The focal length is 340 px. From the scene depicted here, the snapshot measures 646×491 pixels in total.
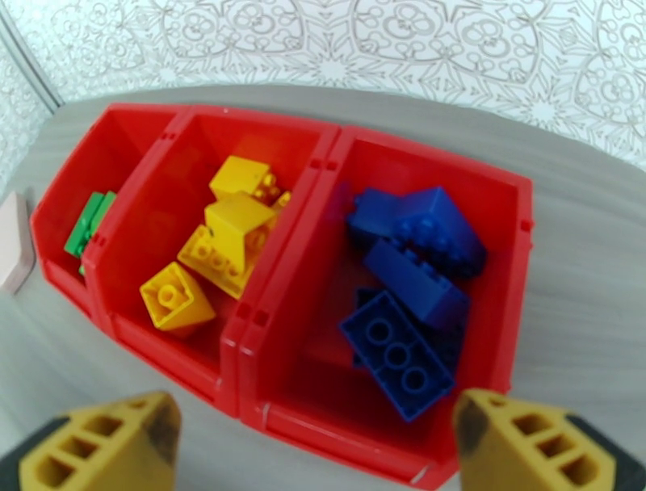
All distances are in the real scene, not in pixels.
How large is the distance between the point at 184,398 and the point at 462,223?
0.722 feet

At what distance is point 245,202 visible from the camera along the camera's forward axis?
22.3 centimetres

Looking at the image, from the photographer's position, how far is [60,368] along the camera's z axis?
0.227 meters

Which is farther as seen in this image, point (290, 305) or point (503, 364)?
point (290, 305)

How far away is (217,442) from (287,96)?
0.328 metres

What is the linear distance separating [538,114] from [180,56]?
0.445m

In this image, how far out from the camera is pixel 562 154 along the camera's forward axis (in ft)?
0.859

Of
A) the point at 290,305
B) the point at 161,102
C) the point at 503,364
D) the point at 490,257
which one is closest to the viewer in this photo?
the point at 503,364

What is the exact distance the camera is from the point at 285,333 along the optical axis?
0.170 metres

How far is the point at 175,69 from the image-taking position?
0.383m

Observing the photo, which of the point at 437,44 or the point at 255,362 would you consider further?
the point at 437,44

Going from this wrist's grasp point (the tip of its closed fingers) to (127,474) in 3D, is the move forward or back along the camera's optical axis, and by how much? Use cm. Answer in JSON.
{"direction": "back", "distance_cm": 3.5}

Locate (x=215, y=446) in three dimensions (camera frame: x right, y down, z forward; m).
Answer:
(-0.072, 0.136, 0.192)

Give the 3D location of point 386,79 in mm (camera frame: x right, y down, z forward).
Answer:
(72, -183, 329)

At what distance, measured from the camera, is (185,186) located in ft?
0.782

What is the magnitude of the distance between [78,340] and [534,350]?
1.234 ft

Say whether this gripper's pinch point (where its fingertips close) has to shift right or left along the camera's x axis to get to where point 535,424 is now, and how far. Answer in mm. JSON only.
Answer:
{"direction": "right", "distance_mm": 57}

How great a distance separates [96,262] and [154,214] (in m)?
0.057

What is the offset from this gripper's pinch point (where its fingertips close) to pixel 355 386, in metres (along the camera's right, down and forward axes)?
(0.020, 0.038, 0.110)

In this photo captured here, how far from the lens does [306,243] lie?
16.2cm

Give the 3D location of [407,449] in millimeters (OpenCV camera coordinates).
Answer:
(44, 102, 144)

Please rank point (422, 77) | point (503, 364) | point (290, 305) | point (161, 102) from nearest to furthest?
point (503, 364) → point (290, 305) → point (422, 77) → point (161, 102)

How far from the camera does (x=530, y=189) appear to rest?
160mm

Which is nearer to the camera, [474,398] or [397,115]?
[474,398]

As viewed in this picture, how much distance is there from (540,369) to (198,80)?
496 millimetres

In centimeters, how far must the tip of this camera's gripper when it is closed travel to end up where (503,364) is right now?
8.5

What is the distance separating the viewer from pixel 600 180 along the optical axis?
0.244 m
